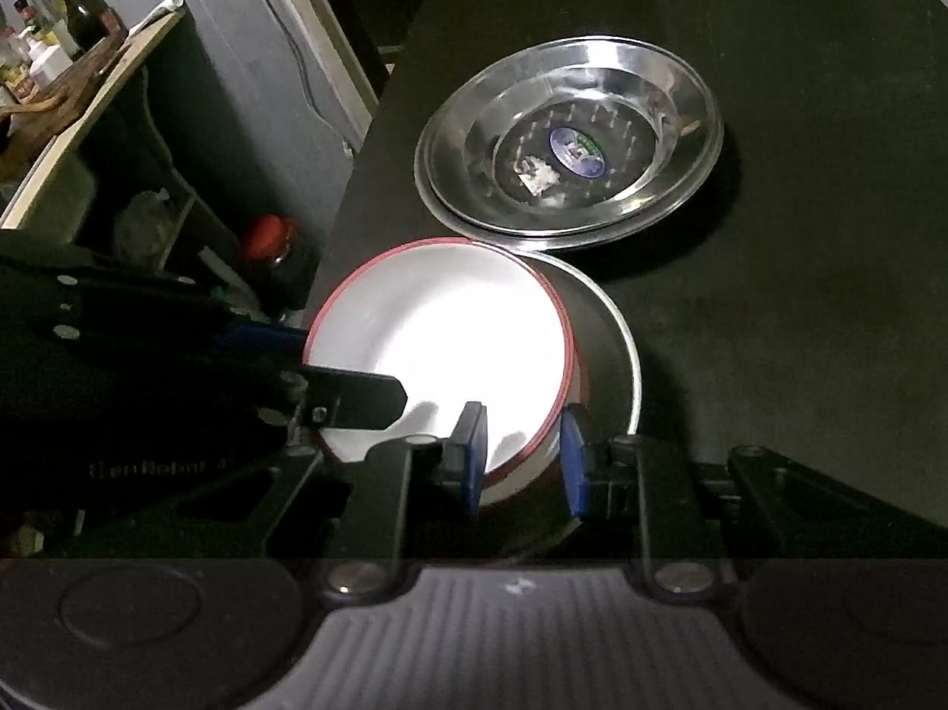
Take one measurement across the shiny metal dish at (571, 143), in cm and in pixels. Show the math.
Real size ≈ 16.4 cm
Edges: (415, 174), (719, 113)
Size in the image = √((719 - 415)² + (174 - 113)²) = 310 px
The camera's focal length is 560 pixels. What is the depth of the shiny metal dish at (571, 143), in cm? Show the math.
Distance from the camera = focal length · real size / size in the image = 560 · 16.4 / 310 = 29.6 cm
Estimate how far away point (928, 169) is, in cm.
25.2
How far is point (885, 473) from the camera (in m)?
0.179
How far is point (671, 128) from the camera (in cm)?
28.8
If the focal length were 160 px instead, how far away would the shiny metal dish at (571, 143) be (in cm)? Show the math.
Distance from the camera = focal length · real size / size in the image = 160 · 16.4 / 310 = 8.5 cm
